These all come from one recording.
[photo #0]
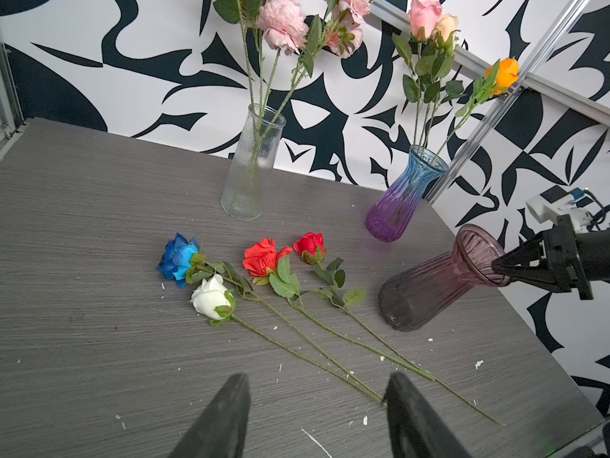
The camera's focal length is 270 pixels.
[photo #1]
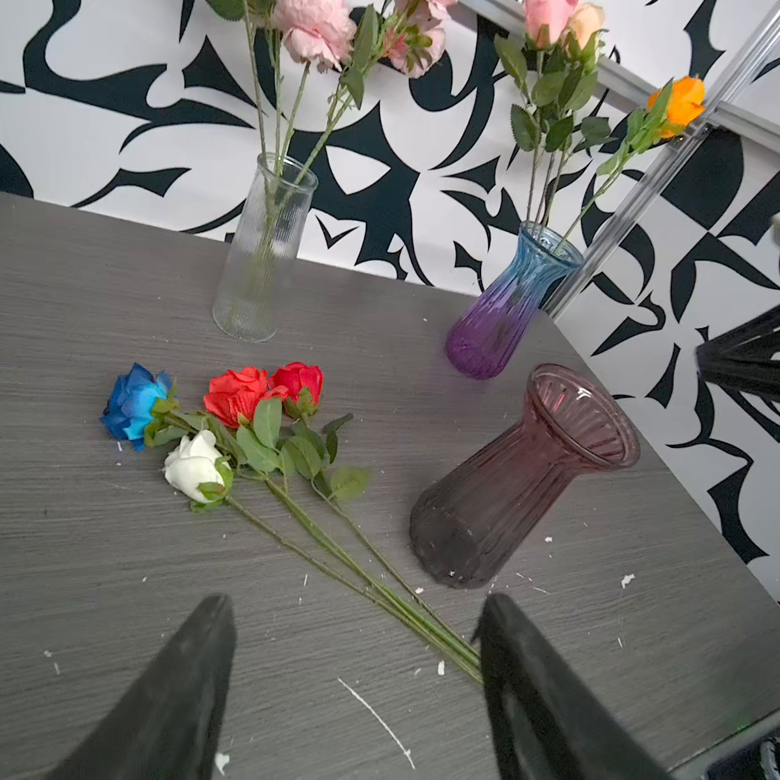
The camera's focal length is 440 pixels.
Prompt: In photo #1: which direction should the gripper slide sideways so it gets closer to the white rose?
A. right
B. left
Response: B

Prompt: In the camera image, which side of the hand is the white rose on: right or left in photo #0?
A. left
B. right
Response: A

